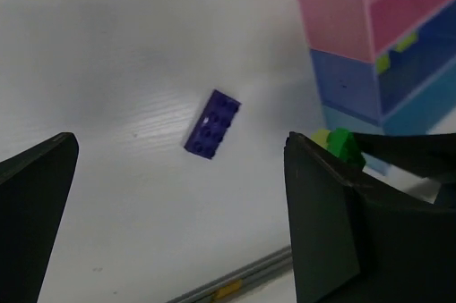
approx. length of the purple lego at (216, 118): 2.4 inches
